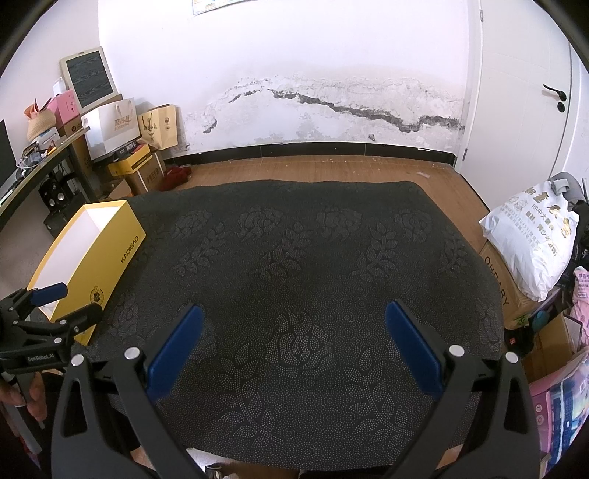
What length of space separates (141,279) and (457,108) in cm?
206.4

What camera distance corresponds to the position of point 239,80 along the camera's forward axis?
123.3 cm

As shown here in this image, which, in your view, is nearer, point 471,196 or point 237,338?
point 237,338

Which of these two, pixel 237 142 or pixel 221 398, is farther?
pixel 237 142

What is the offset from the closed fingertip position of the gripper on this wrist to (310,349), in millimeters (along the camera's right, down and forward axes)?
(19, 107, 147)

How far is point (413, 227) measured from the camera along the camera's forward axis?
0.42m

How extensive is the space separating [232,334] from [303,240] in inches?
8.19

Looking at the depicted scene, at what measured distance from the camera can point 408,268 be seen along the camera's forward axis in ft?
1.16

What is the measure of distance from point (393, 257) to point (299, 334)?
8.26 inches

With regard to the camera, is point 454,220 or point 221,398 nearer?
point 221,398

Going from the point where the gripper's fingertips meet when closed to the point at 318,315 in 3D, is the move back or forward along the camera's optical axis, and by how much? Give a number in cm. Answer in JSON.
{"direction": "forward", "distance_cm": 18.1}

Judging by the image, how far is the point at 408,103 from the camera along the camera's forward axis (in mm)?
1252

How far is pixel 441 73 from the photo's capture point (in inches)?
39.88

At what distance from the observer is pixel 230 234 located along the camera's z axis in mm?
439

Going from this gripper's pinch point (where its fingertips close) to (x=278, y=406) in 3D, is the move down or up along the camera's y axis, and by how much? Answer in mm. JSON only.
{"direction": "down", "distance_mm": 166}

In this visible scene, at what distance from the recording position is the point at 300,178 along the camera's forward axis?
1413mm

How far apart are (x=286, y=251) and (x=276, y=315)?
12.4cm

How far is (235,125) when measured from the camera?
4.868ft

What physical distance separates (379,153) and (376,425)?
172.7 cm

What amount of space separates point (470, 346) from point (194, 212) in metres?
0.62

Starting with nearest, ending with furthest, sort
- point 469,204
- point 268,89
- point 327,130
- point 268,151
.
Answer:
point 469,204, point 268,89, point 327,130, point 268,151

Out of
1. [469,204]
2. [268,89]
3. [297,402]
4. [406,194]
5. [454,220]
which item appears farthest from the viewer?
[268,89]

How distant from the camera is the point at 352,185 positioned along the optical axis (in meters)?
0.53

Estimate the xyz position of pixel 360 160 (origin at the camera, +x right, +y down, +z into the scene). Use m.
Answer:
(0.477, -0.593, 1.542)

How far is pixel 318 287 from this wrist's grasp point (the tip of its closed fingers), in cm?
22.0

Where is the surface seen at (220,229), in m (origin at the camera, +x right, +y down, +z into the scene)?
(-0.157, -0.025, 0.452)

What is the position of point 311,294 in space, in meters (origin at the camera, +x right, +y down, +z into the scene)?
(0.025, 0.081, 0.335)
